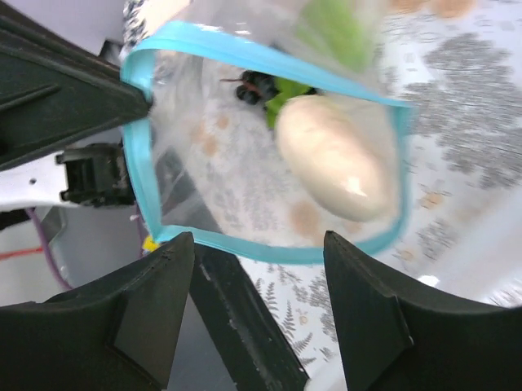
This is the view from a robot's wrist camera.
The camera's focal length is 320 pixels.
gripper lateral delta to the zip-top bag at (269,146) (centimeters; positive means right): 1.0
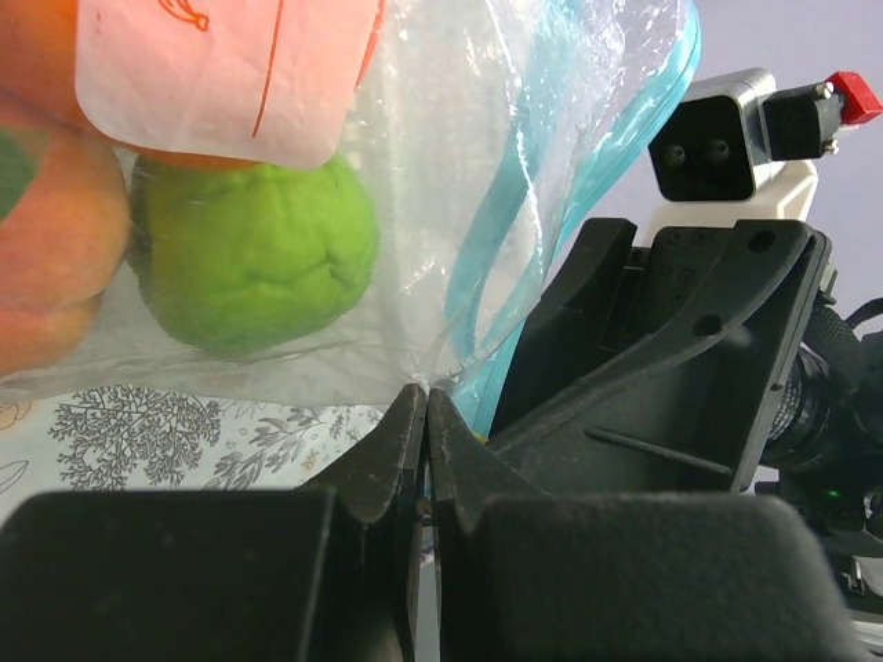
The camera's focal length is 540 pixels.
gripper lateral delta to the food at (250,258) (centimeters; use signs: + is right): -4.5
